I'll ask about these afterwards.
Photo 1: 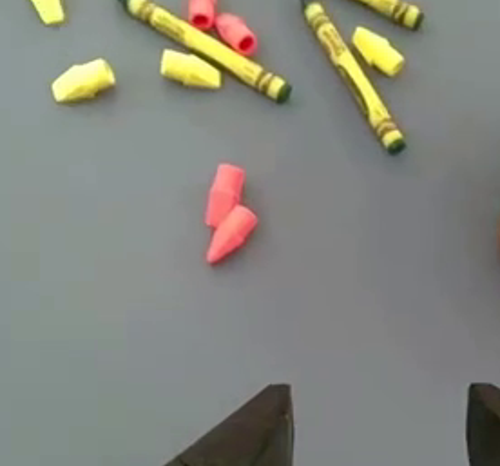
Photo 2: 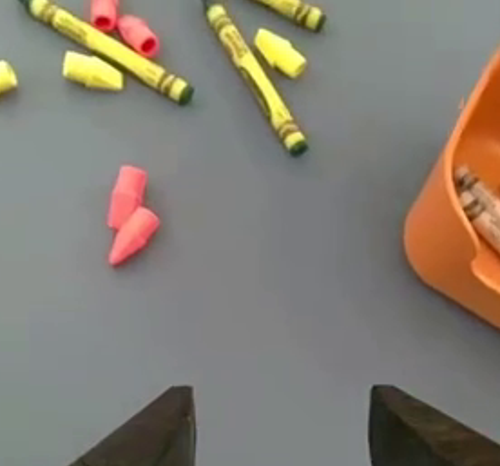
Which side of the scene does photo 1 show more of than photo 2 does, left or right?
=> left
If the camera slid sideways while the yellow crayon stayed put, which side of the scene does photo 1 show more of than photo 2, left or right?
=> left
